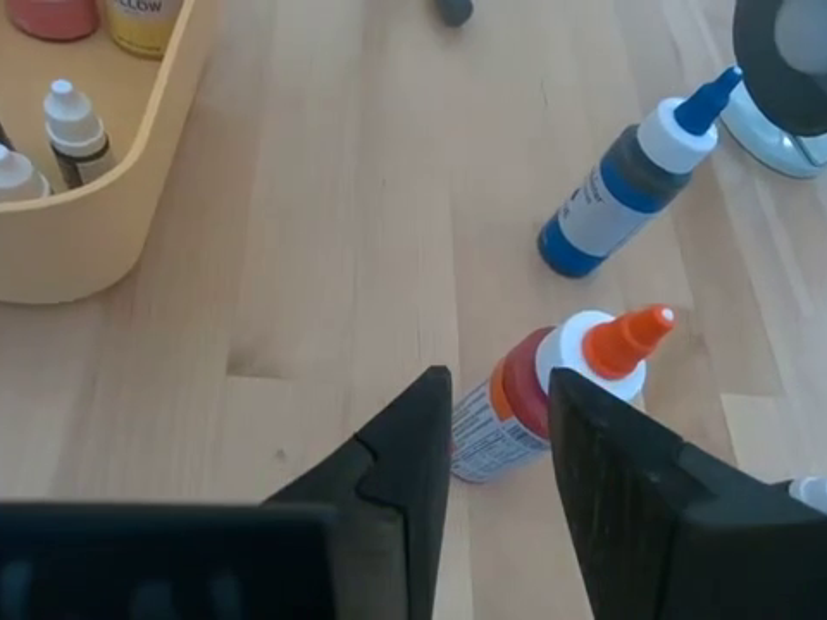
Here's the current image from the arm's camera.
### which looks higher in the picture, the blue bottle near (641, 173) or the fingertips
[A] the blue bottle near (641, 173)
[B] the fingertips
A

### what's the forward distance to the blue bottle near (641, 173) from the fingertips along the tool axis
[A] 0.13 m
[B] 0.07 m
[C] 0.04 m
A

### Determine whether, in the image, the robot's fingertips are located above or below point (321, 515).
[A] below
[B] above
B

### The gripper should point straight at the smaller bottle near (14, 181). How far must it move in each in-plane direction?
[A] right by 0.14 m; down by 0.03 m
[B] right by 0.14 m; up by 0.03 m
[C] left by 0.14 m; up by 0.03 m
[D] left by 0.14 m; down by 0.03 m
C

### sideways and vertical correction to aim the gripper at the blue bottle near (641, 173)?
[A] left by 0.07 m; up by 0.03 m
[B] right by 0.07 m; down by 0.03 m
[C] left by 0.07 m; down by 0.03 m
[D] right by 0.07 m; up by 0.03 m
D

